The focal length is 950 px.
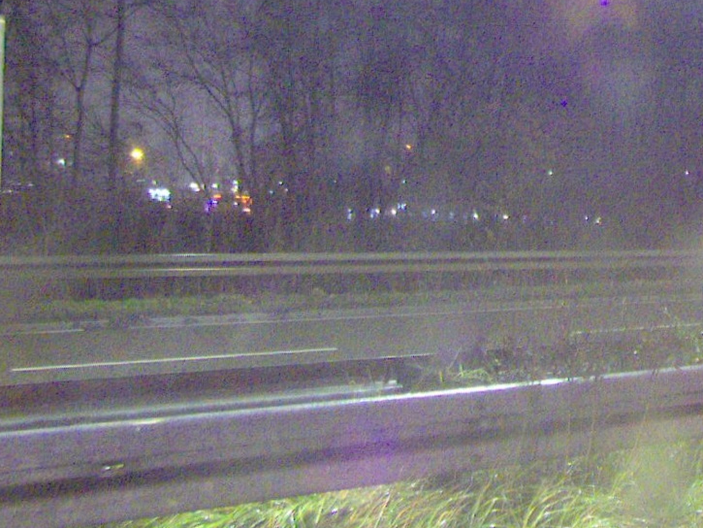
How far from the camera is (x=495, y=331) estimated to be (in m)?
4.21

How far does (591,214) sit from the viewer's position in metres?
22.2

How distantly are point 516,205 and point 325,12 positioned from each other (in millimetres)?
21270

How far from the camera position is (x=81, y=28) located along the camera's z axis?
38.3 metres

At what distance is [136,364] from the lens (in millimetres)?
8572

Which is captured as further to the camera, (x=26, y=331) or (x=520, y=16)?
(x=520, y=16)

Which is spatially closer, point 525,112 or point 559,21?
point 525,112

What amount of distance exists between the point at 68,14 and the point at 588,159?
24382mm

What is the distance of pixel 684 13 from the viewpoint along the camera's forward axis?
2043 inches

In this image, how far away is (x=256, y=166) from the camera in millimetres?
18839

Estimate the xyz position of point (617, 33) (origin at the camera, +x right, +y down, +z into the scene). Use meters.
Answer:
(15.91, -13.29, 55.08)

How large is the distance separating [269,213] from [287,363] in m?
9.37

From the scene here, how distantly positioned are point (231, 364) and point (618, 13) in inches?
2039

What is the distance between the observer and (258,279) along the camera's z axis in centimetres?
1455

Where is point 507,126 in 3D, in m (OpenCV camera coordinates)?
(3.72, -3.13, 22.33)

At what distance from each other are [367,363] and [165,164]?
10.1 m

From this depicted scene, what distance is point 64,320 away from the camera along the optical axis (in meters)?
12.8

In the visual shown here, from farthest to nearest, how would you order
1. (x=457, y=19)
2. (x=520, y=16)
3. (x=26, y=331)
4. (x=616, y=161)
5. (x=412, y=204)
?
(x=520, y=16), (x=457, y=19), (x=616, y=161), (x=412, y=204), (x=26, y=331)

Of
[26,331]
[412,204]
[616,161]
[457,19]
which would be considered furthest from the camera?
[457,19]

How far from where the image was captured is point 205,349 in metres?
9.59

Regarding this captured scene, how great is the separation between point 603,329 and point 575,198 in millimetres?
17905

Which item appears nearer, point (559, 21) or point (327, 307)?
point (327, 307)

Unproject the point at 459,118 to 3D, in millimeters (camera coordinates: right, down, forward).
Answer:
(2709, -3482, 23724)
